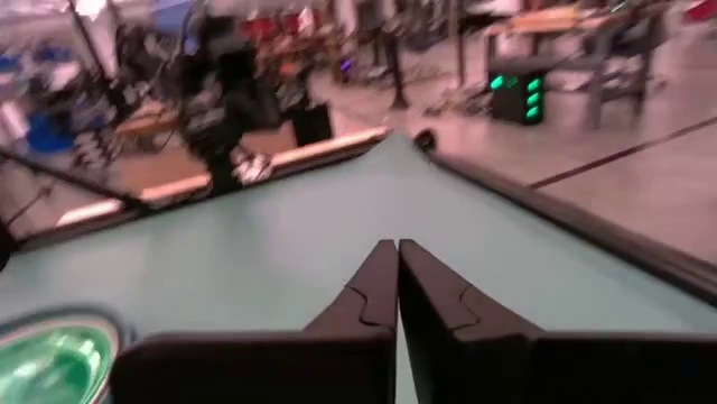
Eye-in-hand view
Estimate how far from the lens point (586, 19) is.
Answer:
338.1 cm.
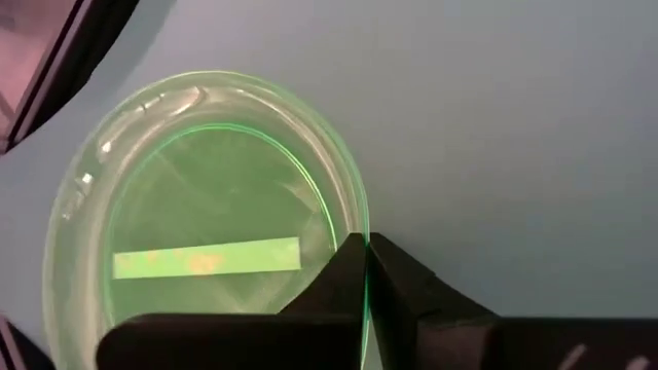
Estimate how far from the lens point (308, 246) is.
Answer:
12.4 cm.
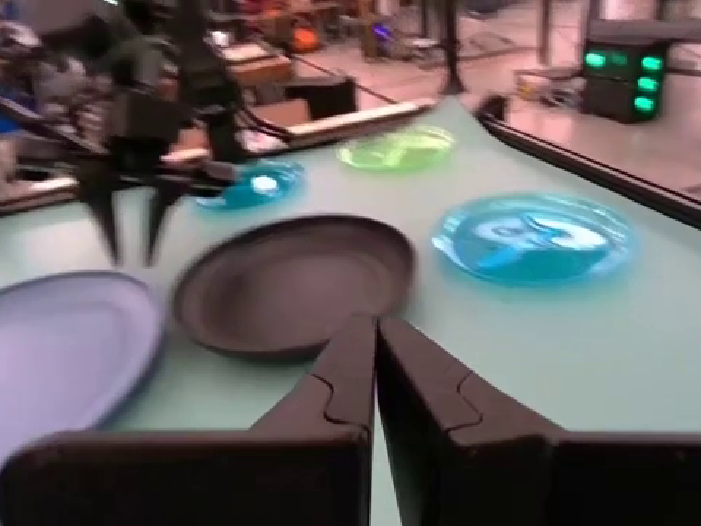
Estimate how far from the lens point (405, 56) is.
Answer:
487.5 cm.
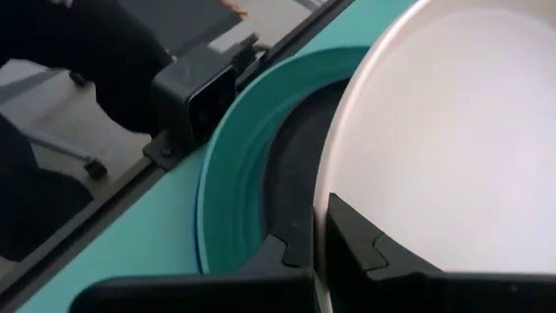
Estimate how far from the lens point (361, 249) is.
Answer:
6.7 cm.
